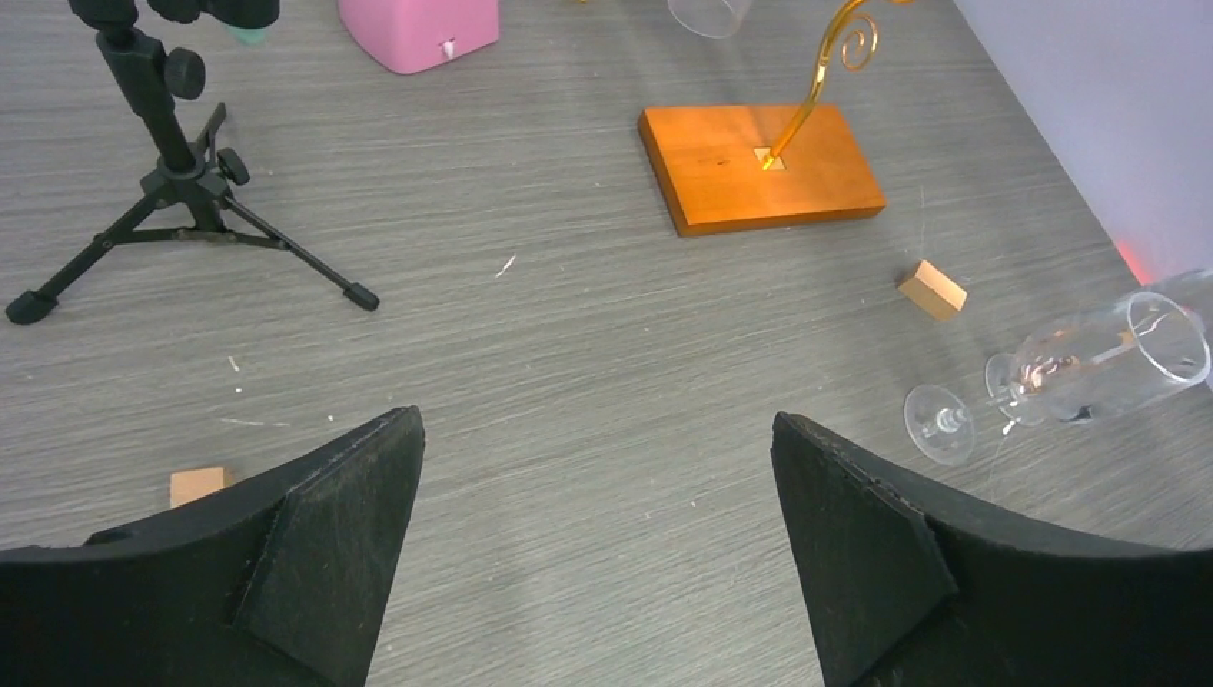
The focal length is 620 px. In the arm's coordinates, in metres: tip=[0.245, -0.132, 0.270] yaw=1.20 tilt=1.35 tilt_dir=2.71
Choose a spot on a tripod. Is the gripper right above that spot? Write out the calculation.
Tripod: pixel (190, 179)
Going straight down, the gripper lands at: (483, 563)
Offset right in the image ≈ -0.185 m
Offset up in the image ≈ 0.182 m
Image right, in the arm's axes = (cos(yaw), sin(yaw)) = (cos(1.20), sin(1.20)) = (0.362, 0.932)
Image up, in the arm's axes = (-sin(yaw), cos(yaw)) = (-0.932, 0.362)
Move = offset right × image right + offset up × image up = -0.185 × (0.362, 0.932) + 0.182 × (-0.932, 0.362) = (-0.237, -0.107) m
Goal = tip + move = (0.245, -0.132) + (-0.237, -0.107) = (0.008, -0.239) m
Length of the move = √((-0.237)² + (-0.107)²) = 0.260 m
Lined up (within 0.02 m)? 0.260 ≥ 0.02, so no
